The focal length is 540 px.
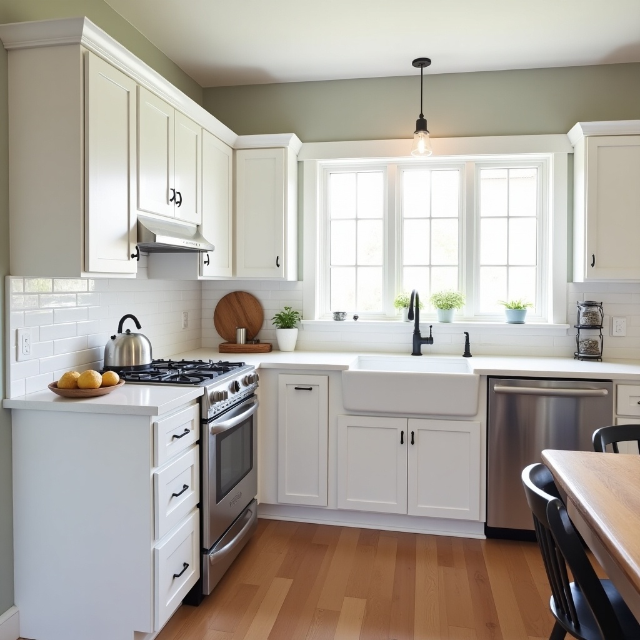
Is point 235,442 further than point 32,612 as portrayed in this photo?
Yes

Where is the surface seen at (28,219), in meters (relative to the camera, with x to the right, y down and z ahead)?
(-1.14, -0.39, 2.09)

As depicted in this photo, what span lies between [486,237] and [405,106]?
1.04m

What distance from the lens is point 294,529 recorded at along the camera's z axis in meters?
3.11

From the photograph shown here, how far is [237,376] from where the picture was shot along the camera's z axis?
8.88 feet

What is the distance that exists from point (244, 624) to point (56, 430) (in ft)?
3.62

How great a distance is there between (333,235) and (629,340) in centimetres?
205

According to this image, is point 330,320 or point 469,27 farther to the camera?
point 330,320

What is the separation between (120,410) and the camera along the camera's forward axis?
1.98 metres

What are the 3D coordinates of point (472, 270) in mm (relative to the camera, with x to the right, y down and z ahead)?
(1043, -335, 3654)

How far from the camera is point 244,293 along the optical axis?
380 centimetres

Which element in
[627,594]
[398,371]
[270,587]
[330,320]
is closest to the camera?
[627,594]

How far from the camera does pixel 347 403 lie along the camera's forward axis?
3021 millimetres

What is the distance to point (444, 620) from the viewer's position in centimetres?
224

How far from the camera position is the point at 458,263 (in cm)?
369

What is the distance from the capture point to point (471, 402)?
9.49ft

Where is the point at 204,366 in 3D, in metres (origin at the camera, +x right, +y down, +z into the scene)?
(-0.61, 0.25, 2.85)

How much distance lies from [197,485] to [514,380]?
1.73 meters

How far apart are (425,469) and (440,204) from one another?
5.92 ft

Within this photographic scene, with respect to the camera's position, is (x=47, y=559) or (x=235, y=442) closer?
(x=47, y=559)

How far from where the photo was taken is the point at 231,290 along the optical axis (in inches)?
151

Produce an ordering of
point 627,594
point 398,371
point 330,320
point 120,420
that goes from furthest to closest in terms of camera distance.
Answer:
point 330,320 > point 398,371 > point 120,420 > point 627,594

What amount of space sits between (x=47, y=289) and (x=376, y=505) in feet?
6.69
